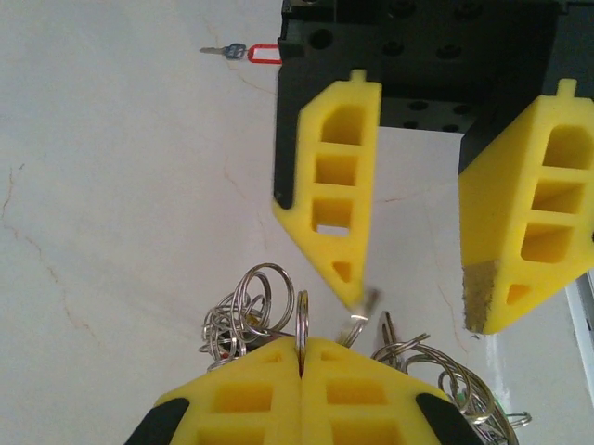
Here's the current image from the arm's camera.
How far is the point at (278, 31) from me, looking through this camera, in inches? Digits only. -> 16.2
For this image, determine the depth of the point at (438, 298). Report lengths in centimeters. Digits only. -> 26.1
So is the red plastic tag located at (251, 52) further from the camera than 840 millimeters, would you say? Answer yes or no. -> no
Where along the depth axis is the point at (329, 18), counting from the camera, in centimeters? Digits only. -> 9.8
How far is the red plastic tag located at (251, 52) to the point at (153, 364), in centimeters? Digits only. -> 32.4
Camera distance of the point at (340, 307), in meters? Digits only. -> 0.265
